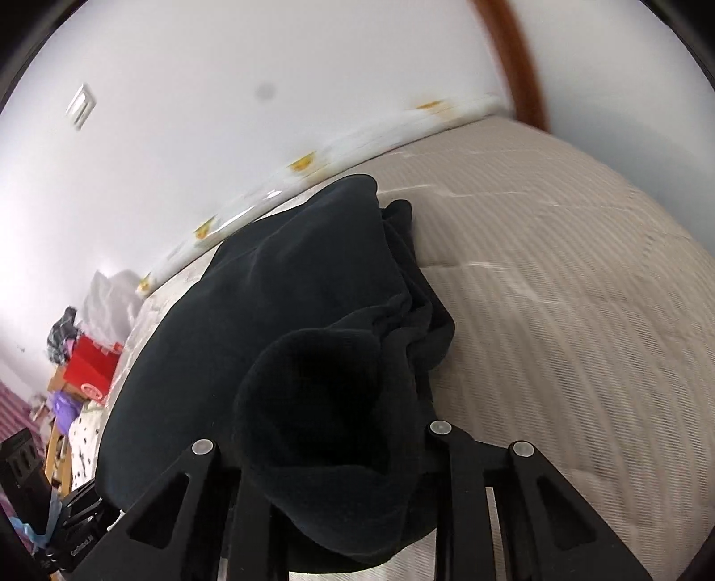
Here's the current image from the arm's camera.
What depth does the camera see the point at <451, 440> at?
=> roughly 3.0 inches
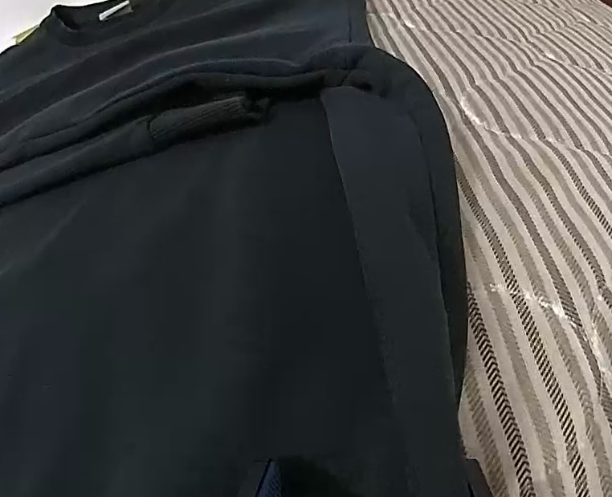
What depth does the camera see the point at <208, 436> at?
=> roughly 4.9 inches
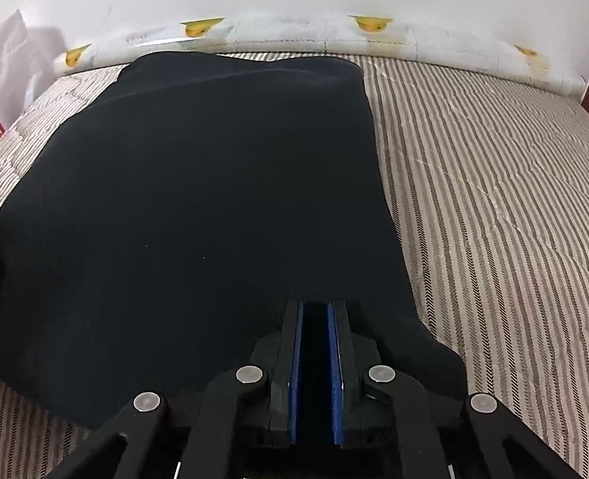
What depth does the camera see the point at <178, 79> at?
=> roughly 10.2 inches
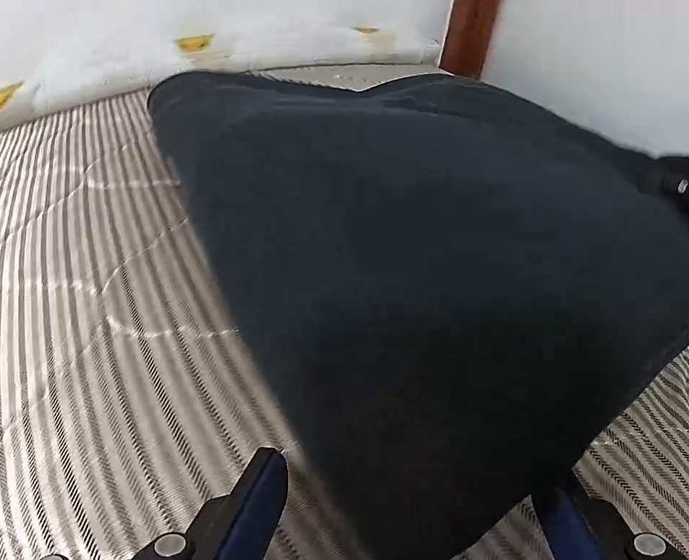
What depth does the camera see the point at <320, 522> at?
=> roughly 4.9 inches
